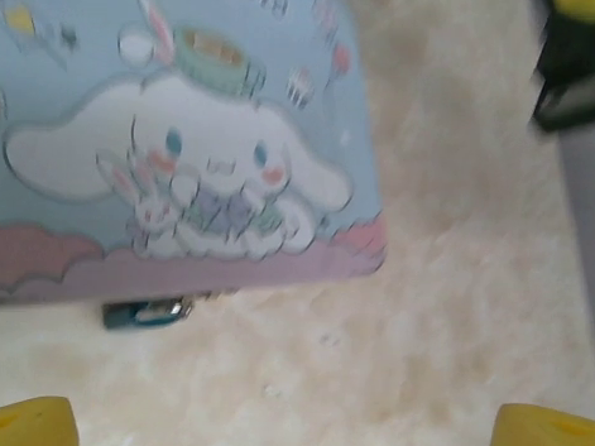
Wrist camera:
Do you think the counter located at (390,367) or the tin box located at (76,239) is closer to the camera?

the tin box

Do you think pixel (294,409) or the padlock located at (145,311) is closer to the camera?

the padlock located at (145,311)

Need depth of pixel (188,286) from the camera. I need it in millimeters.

approx. 148 mm

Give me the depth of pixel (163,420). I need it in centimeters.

approx. 21 cm

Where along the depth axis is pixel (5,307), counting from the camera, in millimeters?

approx. 114 mm

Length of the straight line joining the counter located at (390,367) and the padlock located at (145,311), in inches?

approx. 7 in

